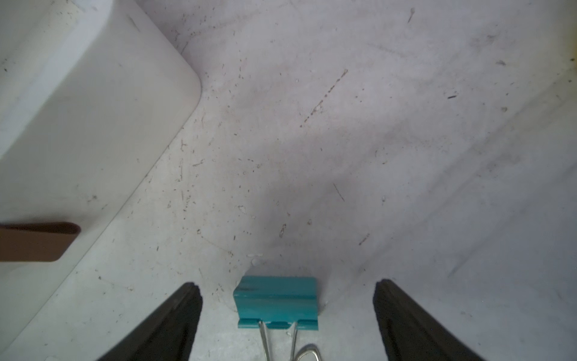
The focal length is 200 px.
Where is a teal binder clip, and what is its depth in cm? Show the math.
Location: (276, 297)
Endpoints: (239, 318), (317, 318)
Span in pixels = 317 − 239 = 78 px
Actual span ≈ 5.0 cm
Distance from the camera = focal length × actual span ÷ span in pixels = 200 × 5.0 ÷ 78 = 12.8 cm
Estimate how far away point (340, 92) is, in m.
0.154
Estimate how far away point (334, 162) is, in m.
0.147
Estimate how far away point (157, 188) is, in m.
0.163
